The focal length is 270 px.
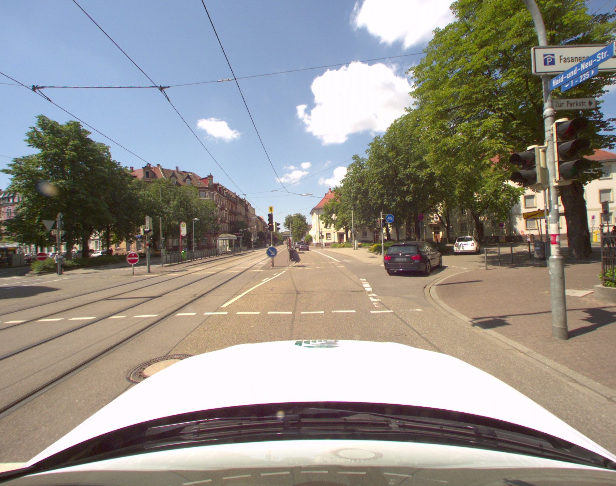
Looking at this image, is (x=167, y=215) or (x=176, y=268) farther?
(x=167, y=215)

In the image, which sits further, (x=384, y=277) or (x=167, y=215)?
(x=167, y=215)

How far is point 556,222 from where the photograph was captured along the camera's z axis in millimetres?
3928

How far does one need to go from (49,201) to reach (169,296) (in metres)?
26.7

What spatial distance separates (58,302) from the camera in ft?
27.2

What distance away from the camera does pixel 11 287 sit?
13025 millimetres

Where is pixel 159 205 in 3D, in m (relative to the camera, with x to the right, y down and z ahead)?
(-18.83, -4.72, 34.62)

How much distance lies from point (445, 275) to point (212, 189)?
66642 millimetres

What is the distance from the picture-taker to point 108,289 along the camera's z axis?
10554 mm

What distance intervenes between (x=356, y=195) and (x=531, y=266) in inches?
634

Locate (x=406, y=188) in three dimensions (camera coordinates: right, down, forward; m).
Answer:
(7.72, -4.16, 20.78)

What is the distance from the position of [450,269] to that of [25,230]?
2031 inches

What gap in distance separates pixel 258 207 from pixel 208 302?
10406mm

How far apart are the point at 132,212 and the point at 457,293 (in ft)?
110

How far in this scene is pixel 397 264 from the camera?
35.2ft

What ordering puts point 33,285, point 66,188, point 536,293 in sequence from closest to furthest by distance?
point 536,293 → point 33,285 → point 66,188

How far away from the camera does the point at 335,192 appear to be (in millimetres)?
64784

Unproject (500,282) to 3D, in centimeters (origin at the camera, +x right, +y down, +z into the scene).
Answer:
(598, 122, 825)

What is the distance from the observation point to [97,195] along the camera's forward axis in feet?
87.4

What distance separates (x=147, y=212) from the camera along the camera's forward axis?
1310 inches

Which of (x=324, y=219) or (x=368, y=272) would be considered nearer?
(x=368, y=272)

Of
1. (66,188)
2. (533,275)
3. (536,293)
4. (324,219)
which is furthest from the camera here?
(324,219)

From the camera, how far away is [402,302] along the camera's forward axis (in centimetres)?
667
